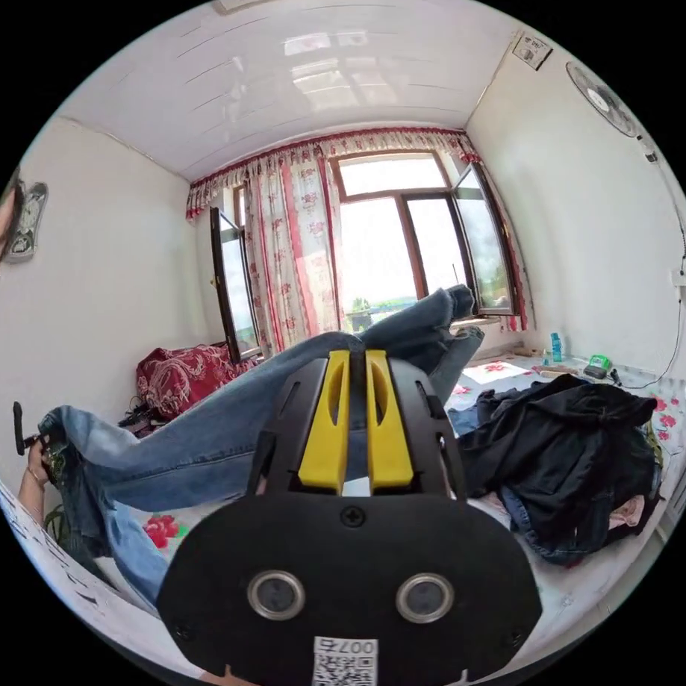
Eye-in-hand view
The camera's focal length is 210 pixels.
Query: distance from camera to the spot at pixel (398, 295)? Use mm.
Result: About 1987 millimetres.
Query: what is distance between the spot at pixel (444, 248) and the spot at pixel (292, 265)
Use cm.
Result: About 156.6 centimetres.
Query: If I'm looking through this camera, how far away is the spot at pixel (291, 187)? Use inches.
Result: About 67.5 inches.
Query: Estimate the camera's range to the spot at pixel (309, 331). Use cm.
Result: About 186.4 centimetres.
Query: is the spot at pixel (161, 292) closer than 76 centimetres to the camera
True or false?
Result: False.
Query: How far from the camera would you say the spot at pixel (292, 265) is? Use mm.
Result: About 1794 millimetres.
